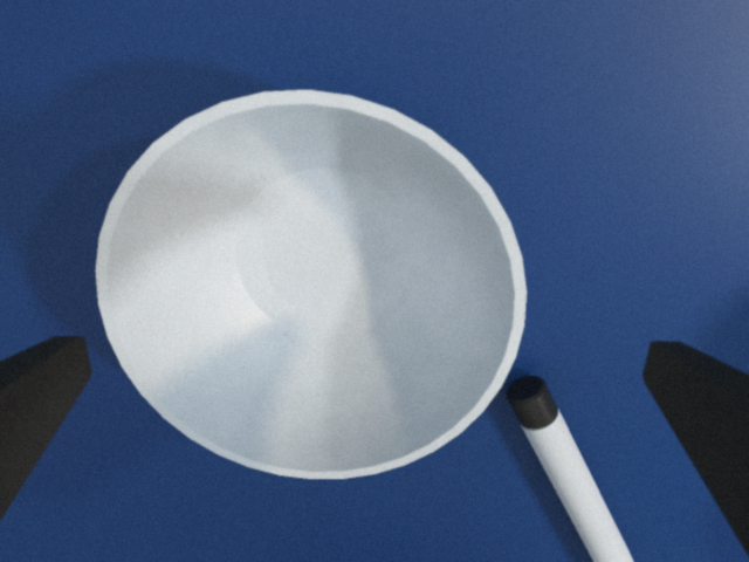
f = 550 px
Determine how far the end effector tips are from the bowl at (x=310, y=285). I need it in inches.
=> approximately 3.6in
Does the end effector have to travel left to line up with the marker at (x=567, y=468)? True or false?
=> false
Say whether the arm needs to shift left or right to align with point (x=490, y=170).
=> right
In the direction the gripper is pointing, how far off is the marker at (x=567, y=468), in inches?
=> approximately 2.8in
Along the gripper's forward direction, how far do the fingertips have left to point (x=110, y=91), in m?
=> approximately 0.093m
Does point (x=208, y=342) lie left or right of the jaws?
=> left
